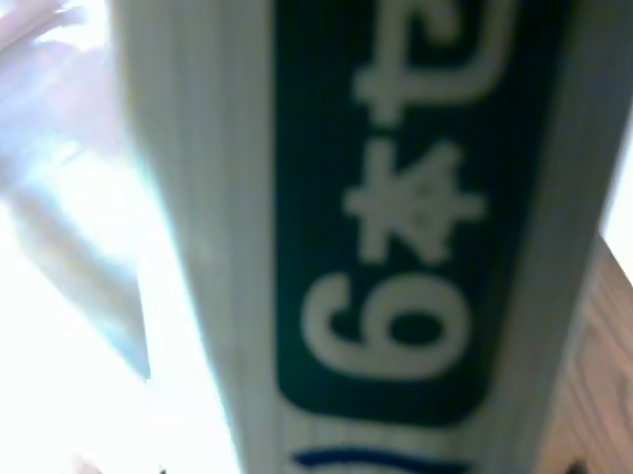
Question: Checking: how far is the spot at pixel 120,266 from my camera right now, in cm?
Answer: Roughly 32.8 cm from the viewpoint.

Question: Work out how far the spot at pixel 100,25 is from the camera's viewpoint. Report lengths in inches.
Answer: Depth: 12.9 in.

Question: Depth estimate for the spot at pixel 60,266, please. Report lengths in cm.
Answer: It's roughly 31.8 cm from the lens.

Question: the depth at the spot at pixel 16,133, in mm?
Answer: The spot at pixel 16,133 sits about 314 mm away.

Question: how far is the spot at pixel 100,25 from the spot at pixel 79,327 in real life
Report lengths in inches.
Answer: Looks like 9.2 in.

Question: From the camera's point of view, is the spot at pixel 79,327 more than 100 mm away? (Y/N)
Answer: Y

